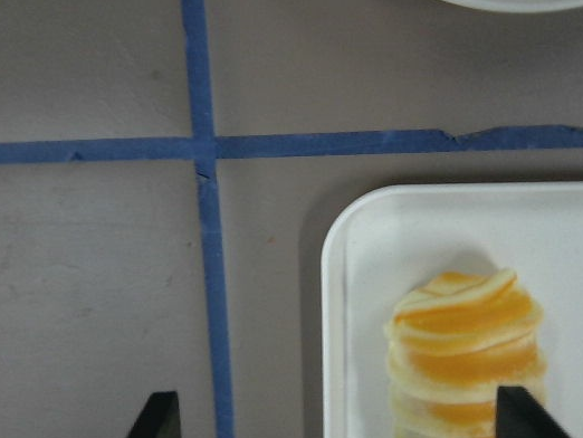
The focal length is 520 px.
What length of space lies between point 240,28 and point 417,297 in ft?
0.45

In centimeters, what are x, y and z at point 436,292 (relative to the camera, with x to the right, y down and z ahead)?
(6.3, 3.2, 22.6)

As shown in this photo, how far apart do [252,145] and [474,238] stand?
0.356 feet

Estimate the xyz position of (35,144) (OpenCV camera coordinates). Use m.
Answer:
(-0.117, -0.034, 0.239)

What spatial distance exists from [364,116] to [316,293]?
0.283 ft

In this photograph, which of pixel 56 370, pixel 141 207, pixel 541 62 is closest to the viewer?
pixel 541 62

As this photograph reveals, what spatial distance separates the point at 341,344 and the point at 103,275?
0.396ft

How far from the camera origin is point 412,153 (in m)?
0.23

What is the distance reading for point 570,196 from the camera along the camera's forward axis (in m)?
0.23

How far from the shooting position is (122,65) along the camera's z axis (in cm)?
22.6

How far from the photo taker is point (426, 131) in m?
0.22

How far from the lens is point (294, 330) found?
0.840 feet

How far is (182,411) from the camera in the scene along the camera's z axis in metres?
0.27

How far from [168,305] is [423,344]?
12.3cm

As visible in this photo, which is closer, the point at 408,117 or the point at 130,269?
the point at 408,117

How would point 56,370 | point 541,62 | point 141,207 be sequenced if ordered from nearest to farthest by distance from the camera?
point 541,62
point 141,207
point 56,370

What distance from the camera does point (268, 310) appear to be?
0.25 m

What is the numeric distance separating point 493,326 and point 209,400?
0.15 metres

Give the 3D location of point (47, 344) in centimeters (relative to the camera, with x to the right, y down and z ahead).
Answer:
(-12.5, 6.4, 26.8)

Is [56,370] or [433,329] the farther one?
[56,370]

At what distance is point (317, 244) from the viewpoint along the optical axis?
0.797 ft

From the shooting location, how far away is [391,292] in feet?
0.81
